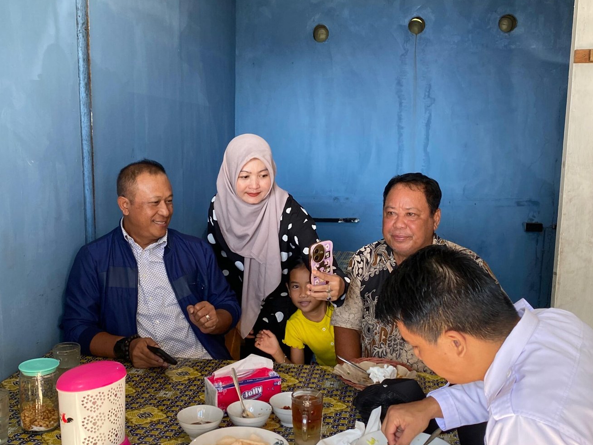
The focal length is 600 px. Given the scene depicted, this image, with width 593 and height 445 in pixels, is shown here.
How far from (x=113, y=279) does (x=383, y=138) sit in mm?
2804

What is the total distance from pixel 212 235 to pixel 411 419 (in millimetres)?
1606

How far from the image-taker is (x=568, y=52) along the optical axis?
435 centimetres

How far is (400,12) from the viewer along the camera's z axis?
4.53 metres

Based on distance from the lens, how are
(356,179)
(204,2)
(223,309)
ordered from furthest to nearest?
(356,179)
(204,2)
(223,309)

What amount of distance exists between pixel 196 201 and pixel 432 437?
2628mm

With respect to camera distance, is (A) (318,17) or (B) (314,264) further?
(A) (318,17)

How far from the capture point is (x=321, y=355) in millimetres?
2699

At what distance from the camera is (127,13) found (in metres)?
2.89

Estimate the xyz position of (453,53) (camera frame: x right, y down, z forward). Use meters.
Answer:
(1.16, -1.25, 4.50)

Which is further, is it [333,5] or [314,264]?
[333,5]

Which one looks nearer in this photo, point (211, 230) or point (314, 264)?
point (314, 264)

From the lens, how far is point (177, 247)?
2529 millimetres

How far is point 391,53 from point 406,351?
9.56 ft

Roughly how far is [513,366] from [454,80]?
3.68 meters

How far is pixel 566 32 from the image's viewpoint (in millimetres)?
4340

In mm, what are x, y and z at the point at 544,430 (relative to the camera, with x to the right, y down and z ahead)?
(423, 356, 1026)

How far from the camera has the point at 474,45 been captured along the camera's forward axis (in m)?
4.47

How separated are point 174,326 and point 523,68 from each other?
3304 mm

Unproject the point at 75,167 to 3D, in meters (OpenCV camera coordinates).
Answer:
(-0.91, -0.23, 2.47)

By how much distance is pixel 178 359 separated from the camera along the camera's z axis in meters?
2.15

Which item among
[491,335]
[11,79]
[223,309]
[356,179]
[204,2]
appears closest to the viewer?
[491,335]

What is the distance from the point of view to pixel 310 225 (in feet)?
9.31
